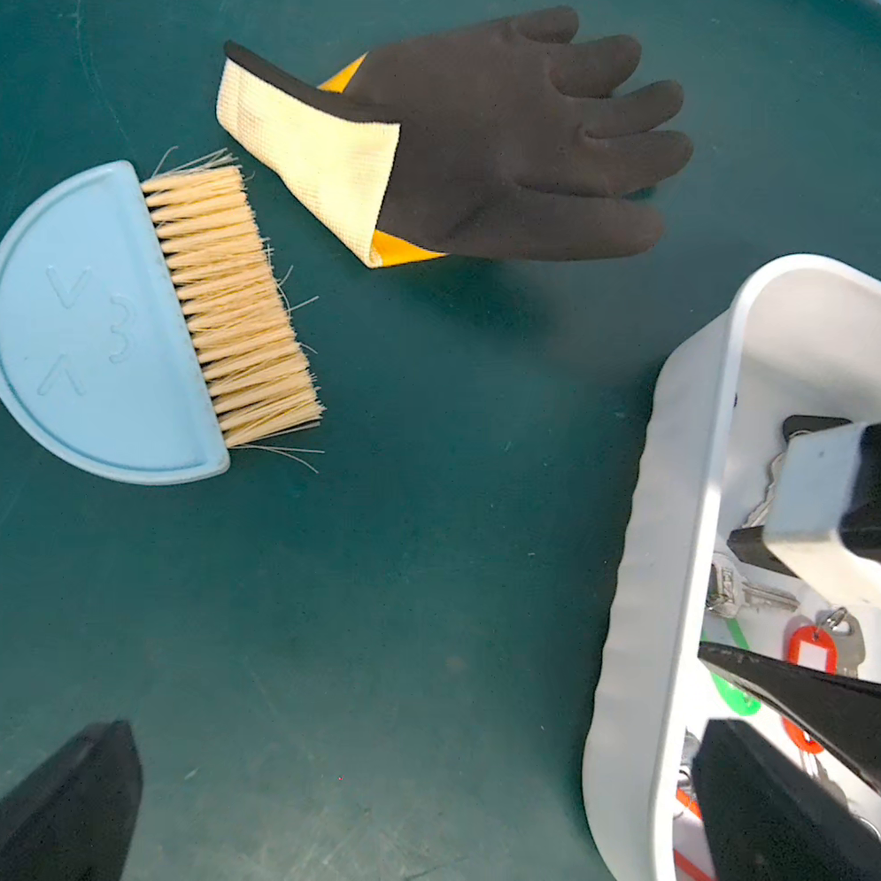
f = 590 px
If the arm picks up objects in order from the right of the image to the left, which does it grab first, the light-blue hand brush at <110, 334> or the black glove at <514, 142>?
The black glove.
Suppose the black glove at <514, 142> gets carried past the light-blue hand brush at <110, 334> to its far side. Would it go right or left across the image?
Left.
